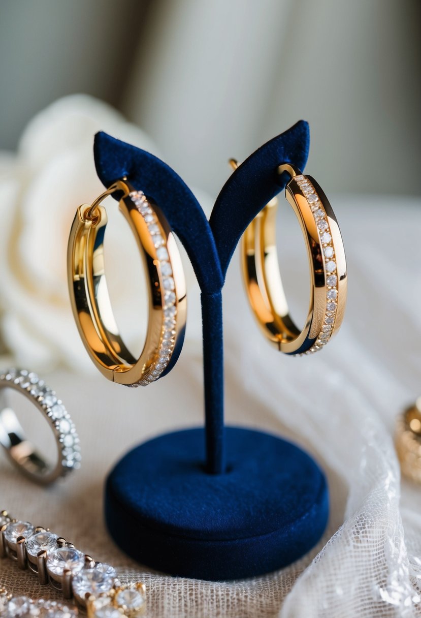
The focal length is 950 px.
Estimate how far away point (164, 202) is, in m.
0.124
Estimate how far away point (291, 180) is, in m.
0.126
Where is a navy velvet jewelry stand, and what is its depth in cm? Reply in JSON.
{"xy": [214, 464], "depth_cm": 14.1}
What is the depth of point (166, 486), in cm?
13.9
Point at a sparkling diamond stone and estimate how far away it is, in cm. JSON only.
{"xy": [94, 580], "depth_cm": 12.4}
